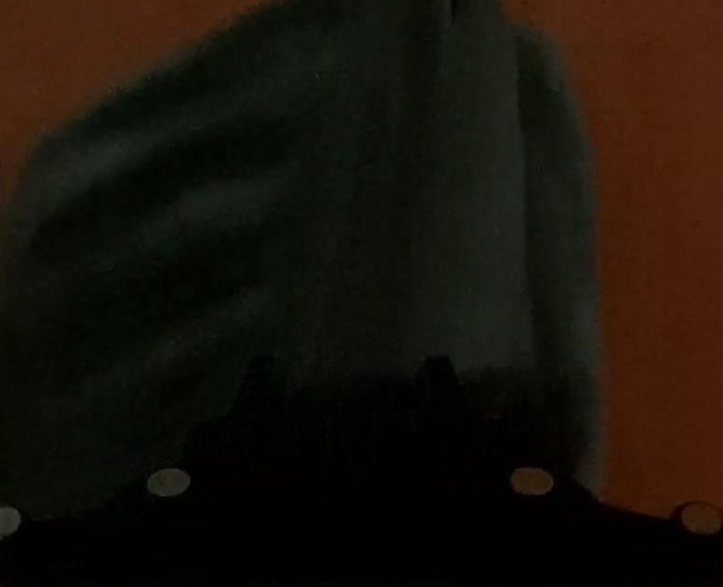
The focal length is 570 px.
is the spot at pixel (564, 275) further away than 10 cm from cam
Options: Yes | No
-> Yes
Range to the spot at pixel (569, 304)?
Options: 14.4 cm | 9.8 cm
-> 14.4 cm
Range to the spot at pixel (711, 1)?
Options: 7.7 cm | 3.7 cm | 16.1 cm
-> 16.1 cm
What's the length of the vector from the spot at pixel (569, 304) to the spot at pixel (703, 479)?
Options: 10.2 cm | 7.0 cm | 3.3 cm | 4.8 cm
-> 7.0 cm
